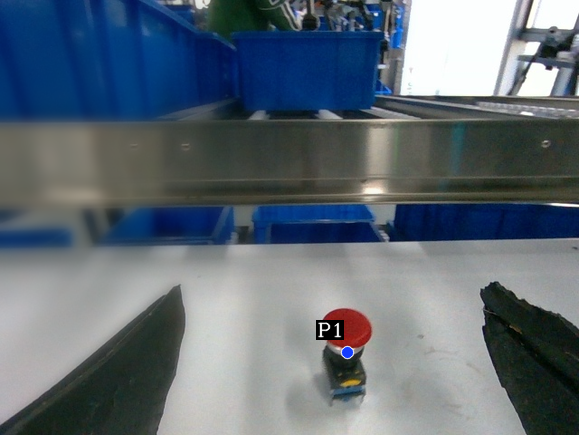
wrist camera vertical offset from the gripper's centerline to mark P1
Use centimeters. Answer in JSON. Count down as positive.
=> {"down_cm": 14.6}
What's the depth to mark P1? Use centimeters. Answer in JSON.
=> {"result_cm": 26.7}
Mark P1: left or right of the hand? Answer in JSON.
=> {"result": "right"}
